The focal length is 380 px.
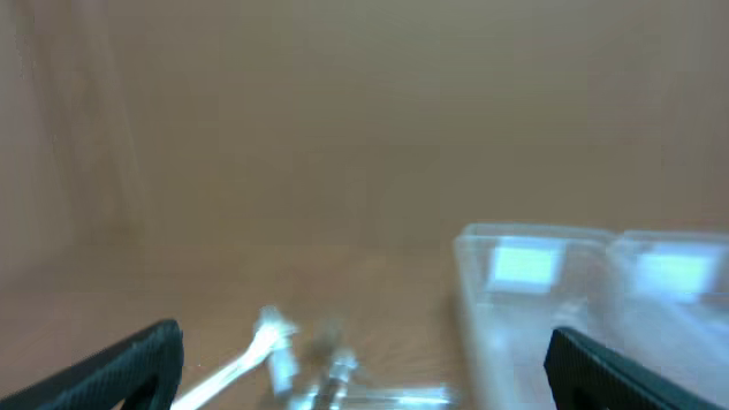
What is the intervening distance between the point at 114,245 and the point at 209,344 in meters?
0.378

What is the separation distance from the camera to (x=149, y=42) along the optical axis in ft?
1.810

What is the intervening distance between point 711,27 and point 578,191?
27.9cm

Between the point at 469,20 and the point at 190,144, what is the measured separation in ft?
1.528

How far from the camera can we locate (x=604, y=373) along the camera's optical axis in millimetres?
73

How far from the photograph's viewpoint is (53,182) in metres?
0.617

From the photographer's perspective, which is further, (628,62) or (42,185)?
(42,185)

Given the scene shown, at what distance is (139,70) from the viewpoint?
1.860ft

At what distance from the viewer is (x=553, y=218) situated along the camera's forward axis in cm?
62.8

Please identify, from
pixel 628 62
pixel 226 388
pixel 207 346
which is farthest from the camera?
pixel 628 62

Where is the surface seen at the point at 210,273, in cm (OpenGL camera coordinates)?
(-24.2, -10.8, -58.8)

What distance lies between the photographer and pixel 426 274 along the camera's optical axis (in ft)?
1.928

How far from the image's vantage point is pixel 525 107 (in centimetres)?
56.5

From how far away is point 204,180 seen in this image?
0.626 m

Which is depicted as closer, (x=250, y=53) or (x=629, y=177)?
(x=250, y=53)

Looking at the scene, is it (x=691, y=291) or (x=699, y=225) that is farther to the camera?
(x=699, y=225)

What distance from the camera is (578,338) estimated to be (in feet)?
0.273

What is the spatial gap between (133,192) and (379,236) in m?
0.429

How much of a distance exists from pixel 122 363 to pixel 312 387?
339 mm

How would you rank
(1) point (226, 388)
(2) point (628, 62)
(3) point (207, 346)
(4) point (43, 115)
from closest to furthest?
(1) point (226, 388)
(3) point (207, 346)
(2) point (628, 62)
(4) point (43, 115)

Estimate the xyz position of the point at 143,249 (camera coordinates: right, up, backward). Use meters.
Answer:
(-0.395, -0.079, -0.668)

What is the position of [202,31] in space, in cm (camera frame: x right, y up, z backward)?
(-23.6, 25.2, -54.3)

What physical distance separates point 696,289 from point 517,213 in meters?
0.248
